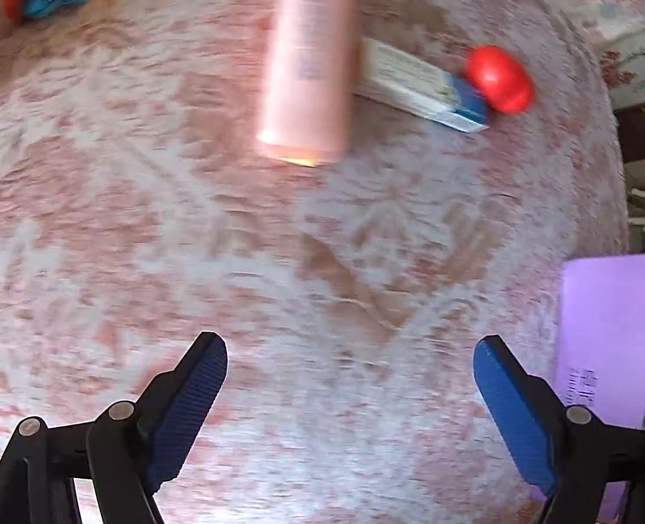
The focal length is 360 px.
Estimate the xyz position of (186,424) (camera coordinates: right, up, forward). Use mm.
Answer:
(-36, -42, 83)

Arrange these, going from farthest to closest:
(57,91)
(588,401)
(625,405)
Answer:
(588,401)
(625,405)
(57,91)

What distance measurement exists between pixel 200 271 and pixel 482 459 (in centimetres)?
28.2

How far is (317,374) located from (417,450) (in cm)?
10.8

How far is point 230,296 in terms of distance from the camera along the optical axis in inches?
7.31

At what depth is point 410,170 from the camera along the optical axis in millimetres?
236

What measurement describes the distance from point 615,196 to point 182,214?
595 millimetres

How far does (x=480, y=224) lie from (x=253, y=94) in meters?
0.194

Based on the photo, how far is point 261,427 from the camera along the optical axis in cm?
18.9

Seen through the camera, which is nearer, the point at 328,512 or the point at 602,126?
the point at 328,512

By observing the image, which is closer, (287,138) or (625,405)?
(287,138)

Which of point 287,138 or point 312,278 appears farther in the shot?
point 312,278

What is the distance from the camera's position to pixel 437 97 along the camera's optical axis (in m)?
0.218

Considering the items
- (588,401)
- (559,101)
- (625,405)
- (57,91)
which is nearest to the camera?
(57,91)

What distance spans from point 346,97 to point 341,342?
0.456ft

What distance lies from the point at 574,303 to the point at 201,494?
36.5 cm

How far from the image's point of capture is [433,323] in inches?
9.51

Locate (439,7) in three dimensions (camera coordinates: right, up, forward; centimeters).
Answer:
(10.5, 23.5, 26.2)

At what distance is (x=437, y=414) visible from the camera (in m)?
0.244

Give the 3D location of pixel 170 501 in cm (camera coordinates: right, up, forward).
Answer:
(-9.0, -14.0, 16.4)

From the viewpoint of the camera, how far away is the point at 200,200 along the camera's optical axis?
0.591 feet

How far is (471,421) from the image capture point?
0.856ft

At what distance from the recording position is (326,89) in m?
0.174
